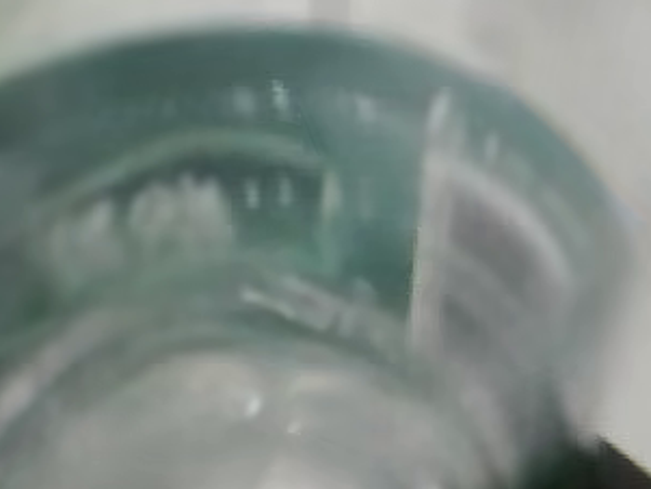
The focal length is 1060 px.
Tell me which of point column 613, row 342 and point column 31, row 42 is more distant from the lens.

Point column 31, row 42.

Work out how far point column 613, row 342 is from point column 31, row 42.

5.9 in.

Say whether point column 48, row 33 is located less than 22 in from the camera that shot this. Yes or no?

Yes.

